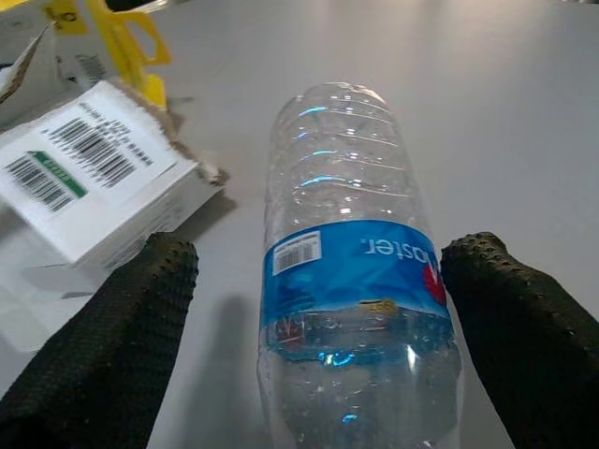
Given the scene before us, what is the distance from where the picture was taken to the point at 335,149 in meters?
0.113

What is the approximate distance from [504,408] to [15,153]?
0.538 feet

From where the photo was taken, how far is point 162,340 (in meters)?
0.074

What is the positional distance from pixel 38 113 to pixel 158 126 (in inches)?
2.10

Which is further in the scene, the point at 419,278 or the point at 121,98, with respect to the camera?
the point at 121,98

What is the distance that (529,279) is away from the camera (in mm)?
71

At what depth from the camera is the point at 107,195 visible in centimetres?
13.9

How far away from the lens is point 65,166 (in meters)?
0.138

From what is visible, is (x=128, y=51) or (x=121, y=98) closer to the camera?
(x=121, y=98)

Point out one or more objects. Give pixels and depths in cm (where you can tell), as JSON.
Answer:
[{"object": "clear plastic bottle", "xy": [351, 271]}, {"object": "torn white carton", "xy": [88, 177], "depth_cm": 14.0}]

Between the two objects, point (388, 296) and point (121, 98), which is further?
point (121, 98)

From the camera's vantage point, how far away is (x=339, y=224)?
9.5cm

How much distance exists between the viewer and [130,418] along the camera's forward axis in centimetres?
6.3

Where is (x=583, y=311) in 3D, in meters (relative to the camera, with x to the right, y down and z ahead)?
(0.048, 0.016, 0.064)

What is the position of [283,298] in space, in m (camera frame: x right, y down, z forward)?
(-0.004, 0.019, 0.089)

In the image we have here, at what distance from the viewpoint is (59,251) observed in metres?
0.127
